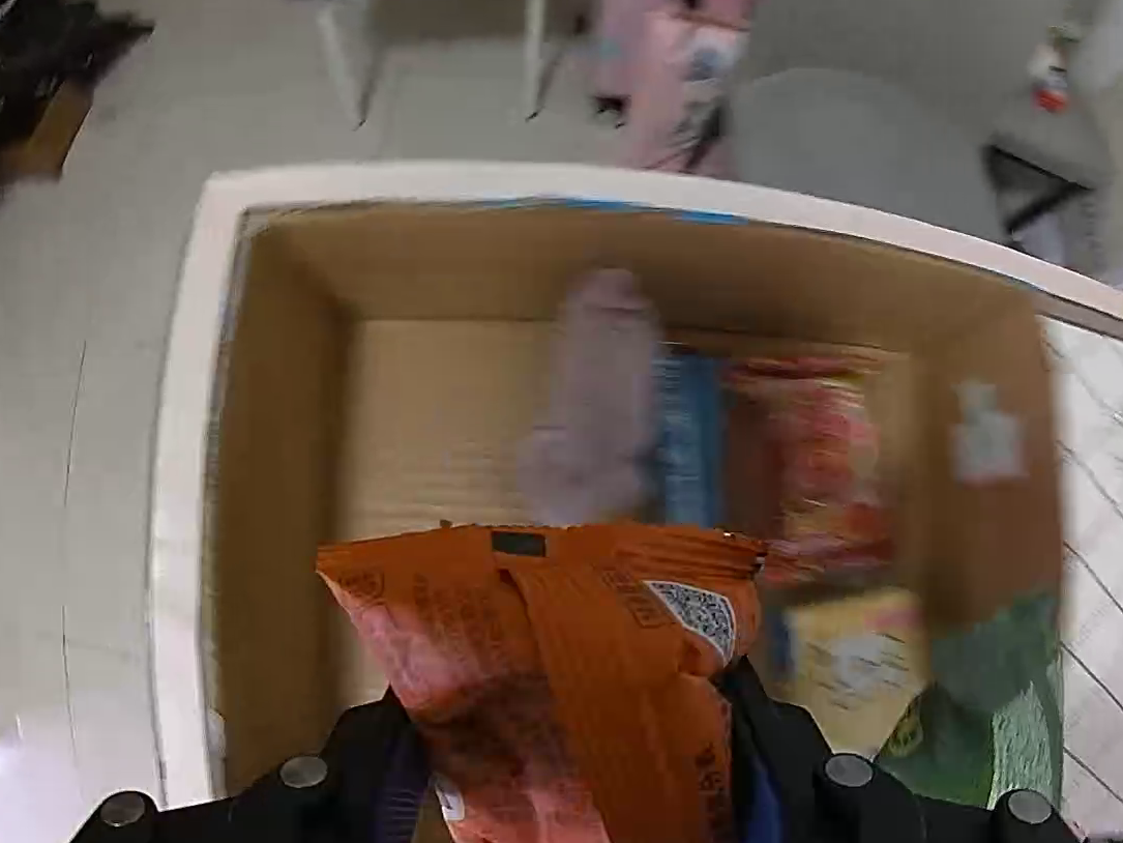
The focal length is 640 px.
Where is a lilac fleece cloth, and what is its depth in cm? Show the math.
Pixel: (586, 457)
Edge pixels: (550, 393), (656, 406)
Apparent size = sqrt((656 - 550)**2 + (406 - 393)**2) = 107 px
Real size ~ 4.5 cm
Distance from the camera = focal length * real size / apparent size = 640 * 4.5 / 107 = 26.9 cm
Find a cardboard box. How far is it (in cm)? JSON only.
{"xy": [385, 349], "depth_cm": 29.4}
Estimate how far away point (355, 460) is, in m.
0.29
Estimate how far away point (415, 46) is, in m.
1.05
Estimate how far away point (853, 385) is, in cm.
28.7
